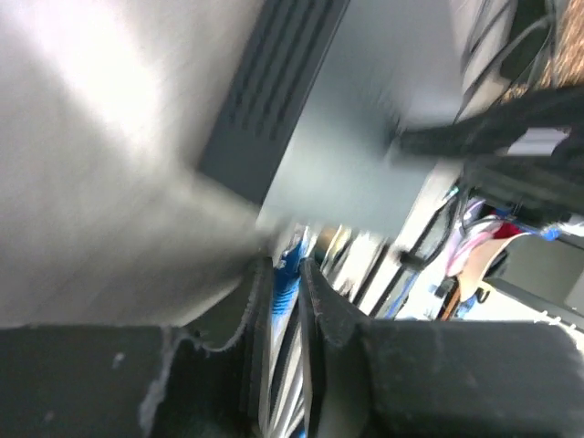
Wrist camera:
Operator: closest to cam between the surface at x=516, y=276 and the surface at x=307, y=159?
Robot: The surface at x=307, y=159.
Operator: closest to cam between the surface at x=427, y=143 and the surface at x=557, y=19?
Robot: The surface at x=427, y=143.
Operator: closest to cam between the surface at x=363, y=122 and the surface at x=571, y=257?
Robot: The surface at x=363, y=122.
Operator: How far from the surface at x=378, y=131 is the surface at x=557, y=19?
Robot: ~0.31 m.
